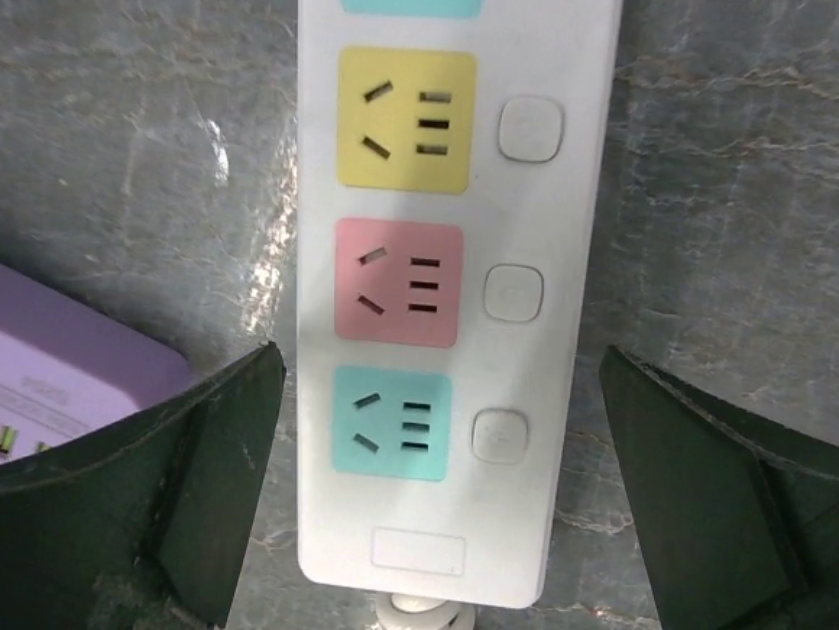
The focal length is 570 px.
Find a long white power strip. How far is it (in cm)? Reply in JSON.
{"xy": [456, 57], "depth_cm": 13.6}
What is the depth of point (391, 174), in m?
0.144
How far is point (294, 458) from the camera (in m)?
0.203
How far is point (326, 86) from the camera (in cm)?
14.1
